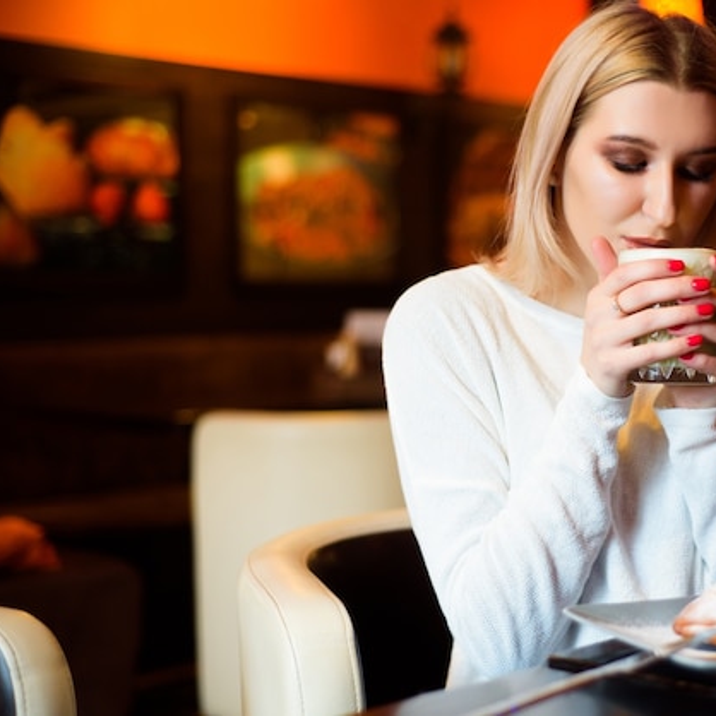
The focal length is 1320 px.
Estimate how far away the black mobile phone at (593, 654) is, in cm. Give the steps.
Opposite edges: (549, 668), (630, 645)
Actual size across the line of sight: about 6.3 cm
Size in pixels = sqrt((630 - 549)^2 + (668 - 645)^2) = 84 px
Distance from the camera = focal length * actual size / size in pixels = 1320 * 6.3 / 84 = 99.0 cm
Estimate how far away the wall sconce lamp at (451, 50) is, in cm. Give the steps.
Opposite edges: (451, 15), (451, 94)
Actual size across the line of sight: about 37.5 cm
Size in pixels = 94 - 15 = 79 px
Distance from the camera = focal length * actual size / size in pixels = 1320 * 37.5 / 79 = 626.6 cm
